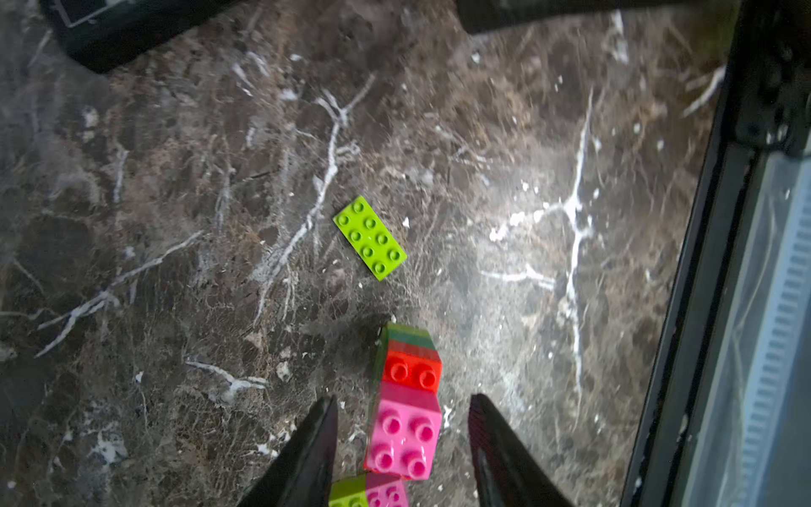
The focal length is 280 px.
the lime green brick seen at x=373, y=241 real-world length:
64 mm
farther item, the pink brick seen at x=401, y=449 vs the lime green brick seen at x=373, y=241:
The lime green brick
the lime green brick seen at x=373, y=241 grasp width:
31 mm
width of the pink brick seen at x=401, y=449 in scene:
32 mm
